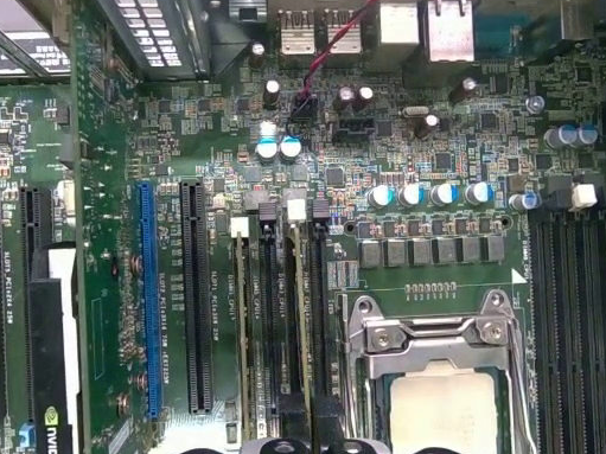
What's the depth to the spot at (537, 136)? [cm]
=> 20.5 cm
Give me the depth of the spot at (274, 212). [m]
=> 0.172 m
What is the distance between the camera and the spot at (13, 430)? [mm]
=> 176 mm
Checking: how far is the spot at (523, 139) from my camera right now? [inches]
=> 8.0 in
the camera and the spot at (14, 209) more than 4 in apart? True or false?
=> true
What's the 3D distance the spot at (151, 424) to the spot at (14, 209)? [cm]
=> 10.1 cm
